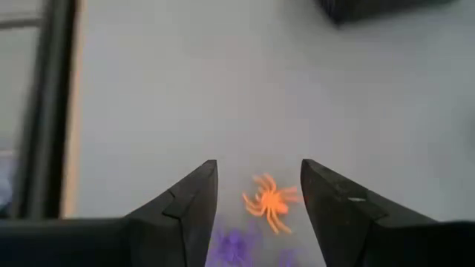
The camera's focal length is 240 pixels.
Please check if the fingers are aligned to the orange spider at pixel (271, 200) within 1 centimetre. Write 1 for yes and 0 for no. 0
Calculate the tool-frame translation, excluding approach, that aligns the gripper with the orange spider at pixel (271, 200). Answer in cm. right by 1.0, down by 3.4
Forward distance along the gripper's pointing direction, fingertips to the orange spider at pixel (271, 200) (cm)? 2.7
